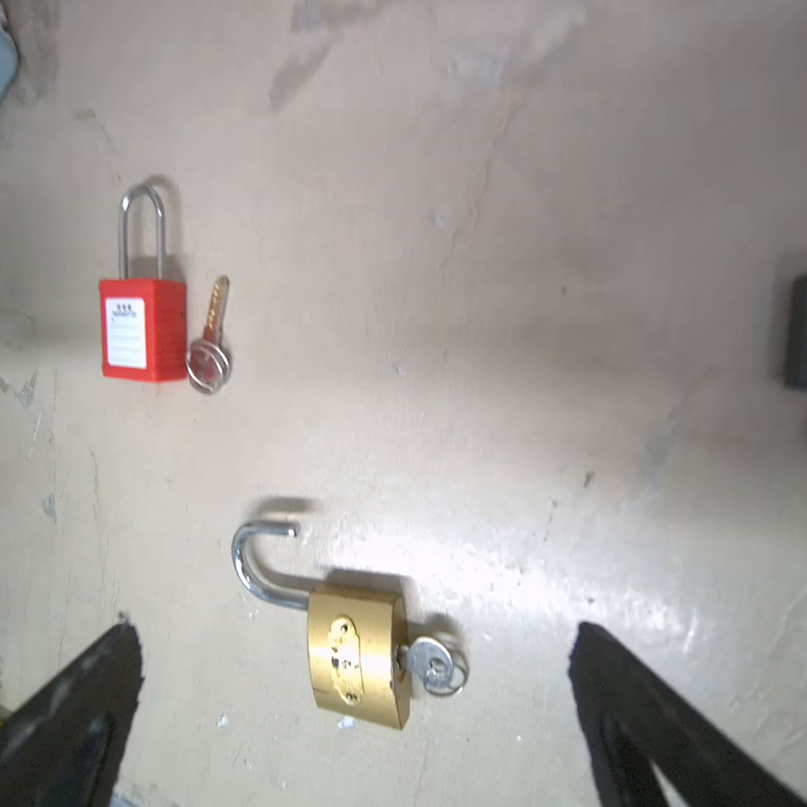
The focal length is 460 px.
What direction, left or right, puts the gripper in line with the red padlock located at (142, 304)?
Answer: I'd say left.
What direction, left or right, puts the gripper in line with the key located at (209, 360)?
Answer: I'd say left.
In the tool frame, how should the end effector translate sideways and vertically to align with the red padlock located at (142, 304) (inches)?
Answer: You'd move 3.8 inches left and 1.2 inches up.
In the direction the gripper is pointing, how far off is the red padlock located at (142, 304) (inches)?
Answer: About 5.7 inches.
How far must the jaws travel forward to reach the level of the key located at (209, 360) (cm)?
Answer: Close to 14.0 centimetres.
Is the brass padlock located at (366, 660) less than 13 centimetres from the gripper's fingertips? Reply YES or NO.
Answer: YES
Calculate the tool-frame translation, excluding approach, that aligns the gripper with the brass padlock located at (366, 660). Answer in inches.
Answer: Move 0.2 inches right and 3.2 inches down.
